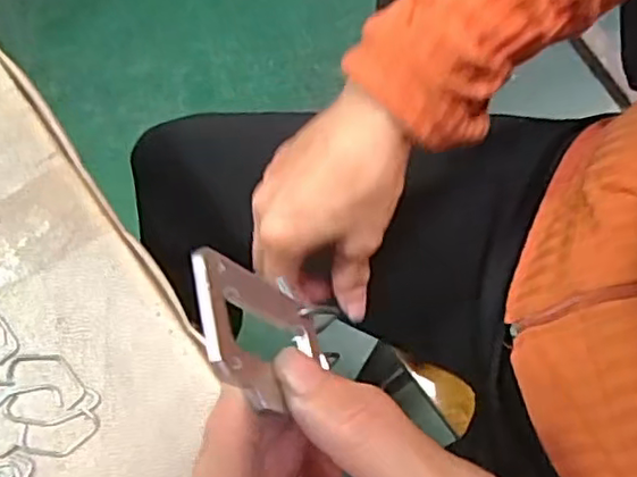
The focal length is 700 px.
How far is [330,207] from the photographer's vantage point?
1.085 feet

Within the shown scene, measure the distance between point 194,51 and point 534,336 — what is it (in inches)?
46.43

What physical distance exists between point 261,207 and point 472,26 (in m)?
0.128

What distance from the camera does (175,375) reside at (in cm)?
34.9

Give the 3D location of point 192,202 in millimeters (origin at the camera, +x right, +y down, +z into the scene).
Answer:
(-103, -26, 589)

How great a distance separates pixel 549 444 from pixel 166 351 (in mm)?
199

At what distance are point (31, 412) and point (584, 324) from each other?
0.270 metres

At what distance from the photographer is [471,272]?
1.396 ft

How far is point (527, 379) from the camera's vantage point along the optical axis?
344mm

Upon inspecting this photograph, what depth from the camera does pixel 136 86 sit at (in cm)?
135.9

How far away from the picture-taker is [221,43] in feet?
4.626

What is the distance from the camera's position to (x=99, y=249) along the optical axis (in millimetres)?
373

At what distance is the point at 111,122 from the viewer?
1.355 metres

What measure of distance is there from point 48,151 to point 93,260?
0.068 metres

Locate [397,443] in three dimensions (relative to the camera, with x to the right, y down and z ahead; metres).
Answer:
(0.018, 0.046, 0.150)

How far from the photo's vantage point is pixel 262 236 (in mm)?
353

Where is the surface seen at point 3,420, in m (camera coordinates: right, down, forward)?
(-0.156, 0.092, 0.345)
